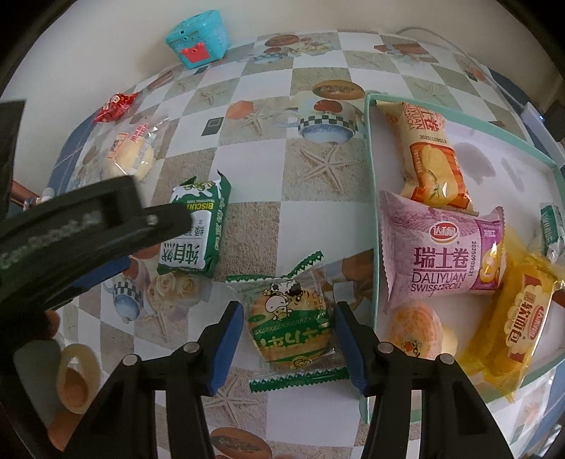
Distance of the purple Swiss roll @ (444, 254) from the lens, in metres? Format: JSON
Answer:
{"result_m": 0.090}
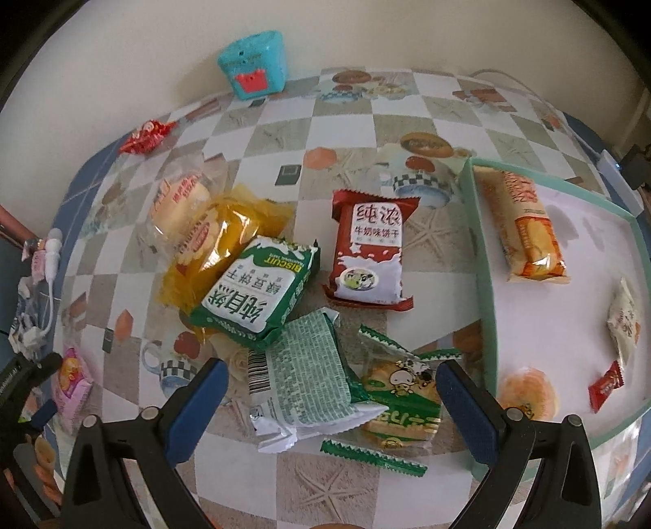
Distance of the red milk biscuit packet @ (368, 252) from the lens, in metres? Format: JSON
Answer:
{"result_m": 0.144}
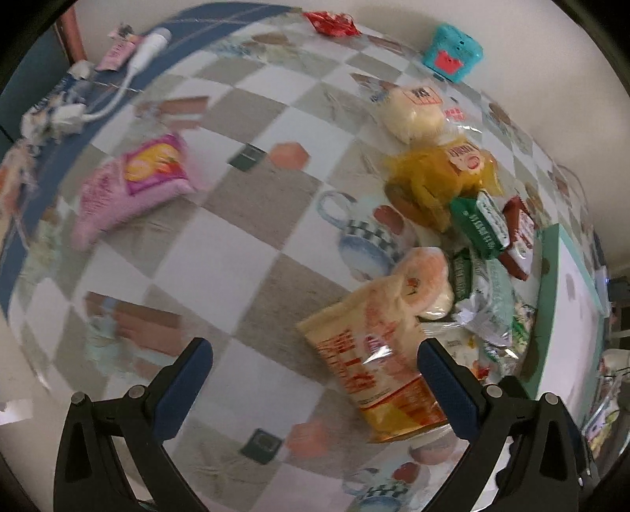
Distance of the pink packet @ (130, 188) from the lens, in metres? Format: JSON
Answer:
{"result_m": 0.113}
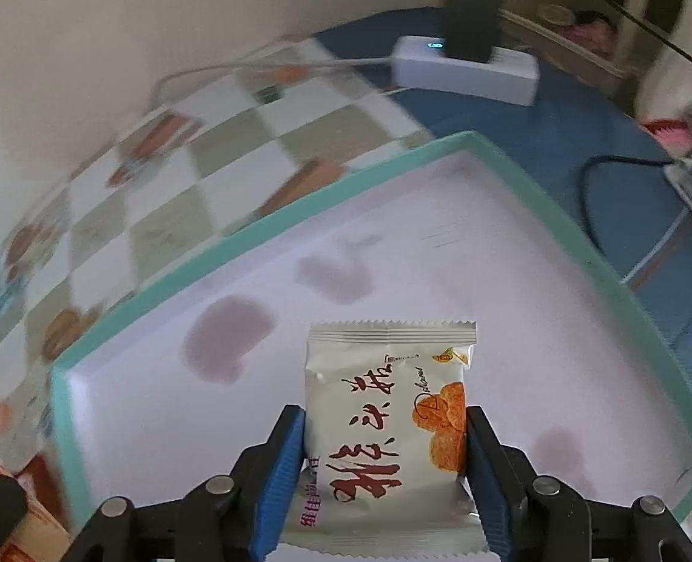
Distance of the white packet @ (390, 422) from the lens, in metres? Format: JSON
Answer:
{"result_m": 0.099}
